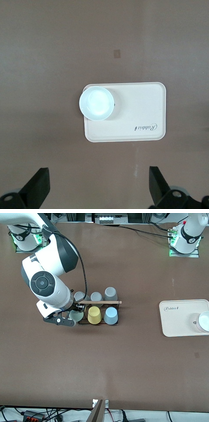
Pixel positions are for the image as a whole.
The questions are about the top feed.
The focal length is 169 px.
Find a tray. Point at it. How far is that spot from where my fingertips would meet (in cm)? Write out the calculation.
Where the fingertips would meet: pixel (100, 170), depth ≈ 16.4 cm
Tray: pixel (144, 111), depth ≈ 63.4 cm
Ahead = object depth - fingertip depth = 63.4 - 16.4 = 47.0 cm
Right of the fingertips ≈ 13.7 cm
Down from the fingertips ≈ -4.4 cm
Total distance = √(ahead² + right² + down²) = √(47.0² + 13.7² + (-4.4)²) = 49.2 cm
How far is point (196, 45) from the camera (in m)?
0.60
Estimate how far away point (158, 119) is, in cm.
63.8
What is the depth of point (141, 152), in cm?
65.7
